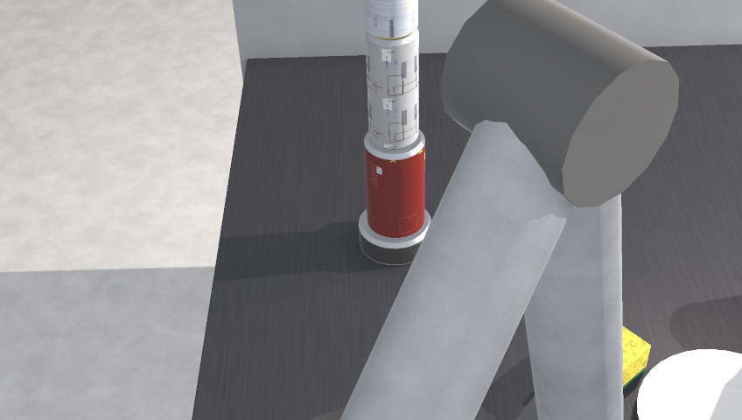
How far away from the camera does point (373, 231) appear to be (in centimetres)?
115.1

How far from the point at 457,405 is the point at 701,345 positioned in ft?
2.038

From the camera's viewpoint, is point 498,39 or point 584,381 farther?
point 584,381

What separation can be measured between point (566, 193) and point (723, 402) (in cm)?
58.5

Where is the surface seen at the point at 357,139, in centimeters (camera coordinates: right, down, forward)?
(-1.8, -9.4, 133.9)

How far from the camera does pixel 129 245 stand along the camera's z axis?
7.476 ft

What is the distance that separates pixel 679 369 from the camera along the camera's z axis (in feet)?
3.336

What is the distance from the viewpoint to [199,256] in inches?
88.35

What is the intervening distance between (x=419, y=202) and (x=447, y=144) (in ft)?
0.747

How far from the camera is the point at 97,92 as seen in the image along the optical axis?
2743 millimetres

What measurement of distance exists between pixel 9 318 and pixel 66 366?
0.200m

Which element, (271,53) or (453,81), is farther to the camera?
(271,53)

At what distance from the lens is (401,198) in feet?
3.594

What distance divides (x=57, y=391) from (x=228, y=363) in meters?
1.043

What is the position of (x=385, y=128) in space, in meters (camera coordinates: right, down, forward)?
(0.015, -0.085, 1.044)

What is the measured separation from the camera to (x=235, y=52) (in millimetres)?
2873

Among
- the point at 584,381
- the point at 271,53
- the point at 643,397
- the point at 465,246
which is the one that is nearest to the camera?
the point at 465,246

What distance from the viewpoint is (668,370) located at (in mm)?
1015

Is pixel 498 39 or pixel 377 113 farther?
pixel 377 113

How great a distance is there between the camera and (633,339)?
39.86 inches

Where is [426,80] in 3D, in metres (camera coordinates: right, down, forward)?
(0.079, -0.186, 1.440)

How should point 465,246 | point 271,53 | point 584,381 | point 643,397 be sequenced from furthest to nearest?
point 271,53 > point 643,397 > point 584,381 > point 465,246

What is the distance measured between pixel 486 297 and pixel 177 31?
102.47 inches
